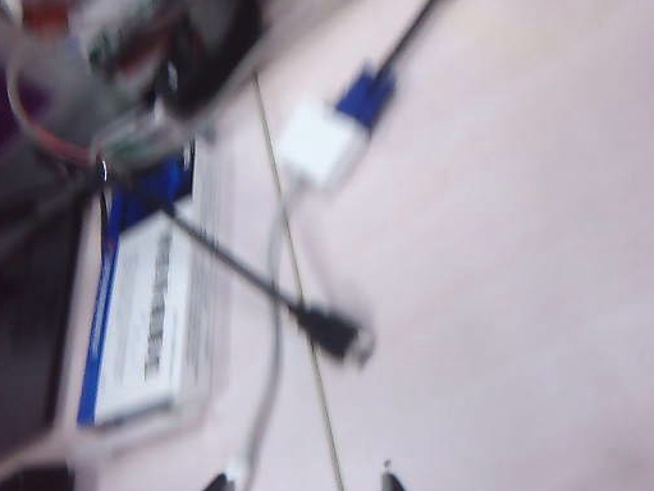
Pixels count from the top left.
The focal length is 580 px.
Estimate the true distance between the surface at [225, 306] and the surface at [161, 261]. Give it in centimeters. Round it. Return JSON. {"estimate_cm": 6}
How far into the scene is the surface at [225, 306], counting from the camera, in centimeters? Round it. Return JSON. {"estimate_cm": 36}
How distant is the surface at [53, 26] from the surface at [475, 147], in centimeters? Round it. Return JSON. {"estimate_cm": 41}
I'm trying to figure out how much farther back the surface at [161, 261] is than the surface at [475, 147]. Any idea, in centimeters? Round it. Return JSON. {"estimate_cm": 10}
how much behind the surface at [579, 376] is the surface at [53, 26]
Give it in centimeters. Round it. Return JSON. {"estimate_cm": 31}
The surface at [364, 319] and the surface at [82, 33]: which one is nearer to the camera? Return JSON. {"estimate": "surface at [364, 319]"}
Determine the distance from the surface at [82, 33] to the surface at [364, 319]. Give it in centimeters. Round it. Return JSON. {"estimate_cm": 37}
